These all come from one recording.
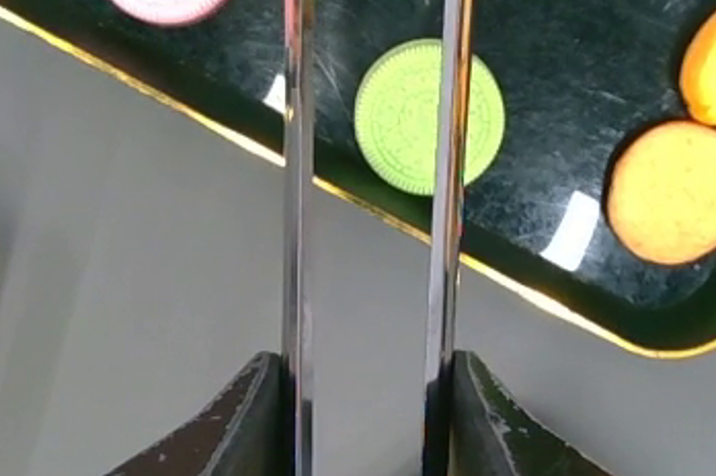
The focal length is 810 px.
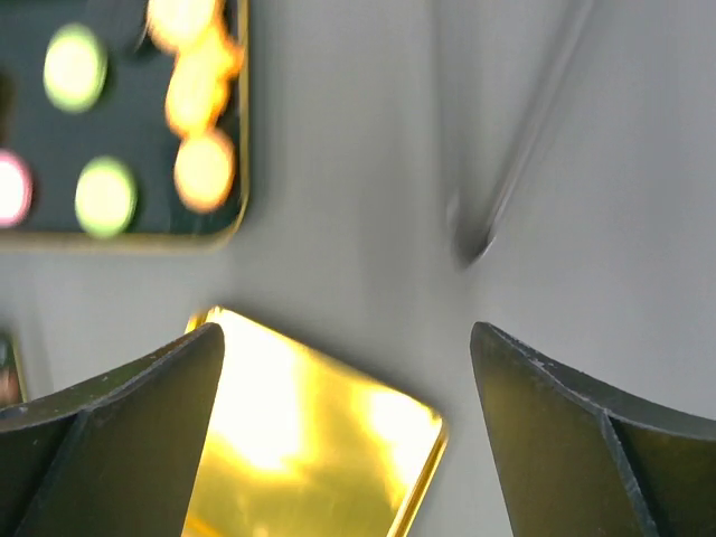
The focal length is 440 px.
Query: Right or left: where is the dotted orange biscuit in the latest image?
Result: Left
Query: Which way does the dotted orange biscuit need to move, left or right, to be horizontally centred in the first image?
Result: Left
